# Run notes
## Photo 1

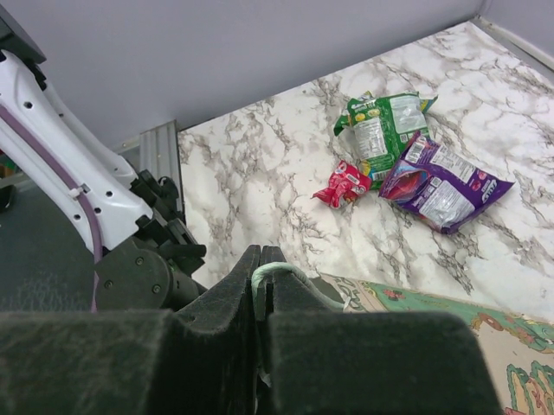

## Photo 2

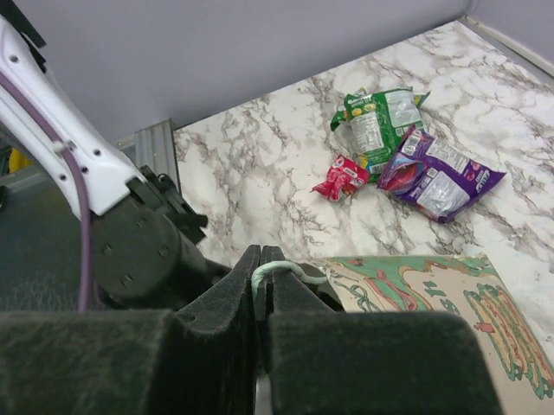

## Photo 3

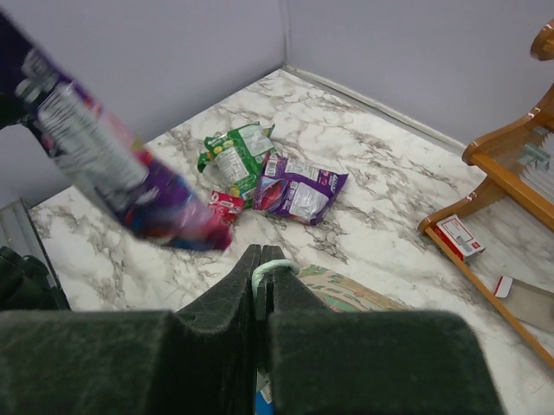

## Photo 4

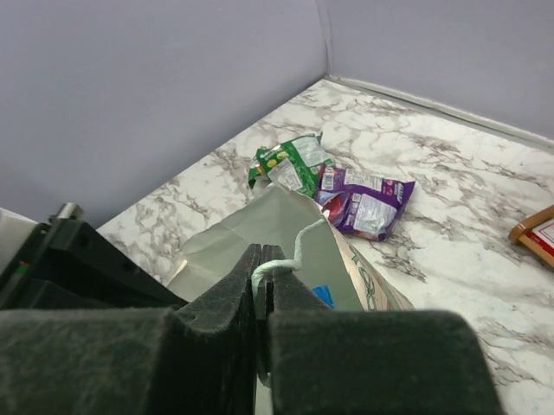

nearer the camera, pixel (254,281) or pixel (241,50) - Pixel (254,281).
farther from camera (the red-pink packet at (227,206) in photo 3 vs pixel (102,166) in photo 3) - The red-pink packet at (227,206) in photo 3.
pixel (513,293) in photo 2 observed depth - 17 inches.
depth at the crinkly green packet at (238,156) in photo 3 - 25 inches.
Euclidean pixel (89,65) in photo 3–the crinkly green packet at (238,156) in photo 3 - 14 inches.
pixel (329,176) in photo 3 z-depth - 24 inches.
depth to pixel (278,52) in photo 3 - 37 inches.
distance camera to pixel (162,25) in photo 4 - 25 inches.
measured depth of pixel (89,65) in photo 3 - 26 inches.
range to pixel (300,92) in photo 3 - 34 inches.
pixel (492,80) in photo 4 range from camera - 24 inches.
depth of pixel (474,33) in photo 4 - 23 inches.
